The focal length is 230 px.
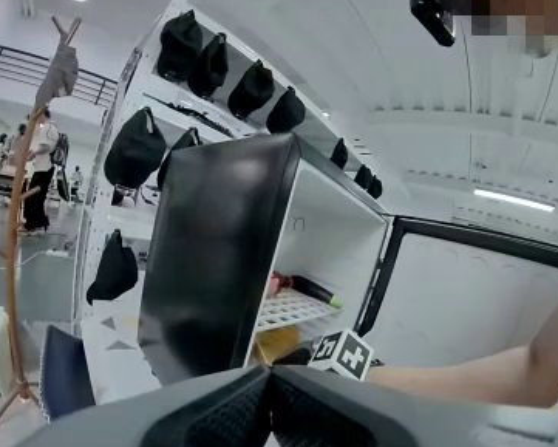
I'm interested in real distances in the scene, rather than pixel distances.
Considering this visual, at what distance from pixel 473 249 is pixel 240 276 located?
0.422 meters

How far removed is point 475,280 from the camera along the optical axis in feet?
1.143

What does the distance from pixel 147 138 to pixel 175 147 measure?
12.9 centimetres

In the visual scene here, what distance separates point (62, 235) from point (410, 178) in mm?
5456

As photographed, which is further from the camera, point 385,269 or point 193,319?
point 385,269

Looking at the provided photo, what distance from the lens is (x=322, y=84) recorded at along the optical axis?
2338 millimetres

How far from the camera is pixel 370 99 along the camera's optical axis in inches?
105.25

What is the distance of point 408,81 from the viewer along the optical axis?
209.5 centimetres

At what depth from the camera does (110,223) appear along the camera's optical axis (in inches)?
26.20

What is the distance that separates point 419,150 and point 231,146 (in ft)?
12.903

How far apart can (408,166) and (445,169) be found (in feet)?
2.207

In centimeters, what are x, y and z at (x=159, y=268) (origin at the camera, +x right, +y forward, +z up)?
(-23.2, 41.7, -8.4)

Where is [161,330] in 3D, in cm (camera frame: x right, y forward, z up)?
(-22.4, 38.3, -19.9)

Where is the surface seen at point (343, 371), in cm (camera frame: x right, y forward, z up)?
(9.2, 27.7, -20.2)

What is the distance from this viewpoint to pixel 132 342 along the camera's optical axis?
485 millimetres

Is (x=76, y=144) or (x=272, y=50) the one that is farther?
(x=76, y=144)

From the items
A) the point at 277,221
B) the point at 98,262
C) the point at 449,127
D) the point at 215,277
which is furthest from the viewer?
the point at 449,127

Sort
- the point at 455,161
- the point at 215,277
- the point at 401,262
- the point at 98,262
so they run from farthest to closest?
the point at 455,161, the point at 98,262, the point at 401,262, the point at 215,277

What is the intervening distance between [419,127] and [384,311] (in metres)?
2.883

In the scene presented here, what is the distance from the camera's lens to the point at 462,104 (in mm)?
2047

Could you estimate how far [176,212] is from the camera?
400mm

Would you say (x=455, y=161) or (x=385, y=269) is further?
(x=455, y=161)

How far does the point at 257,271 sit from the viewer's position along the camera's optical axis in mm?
257
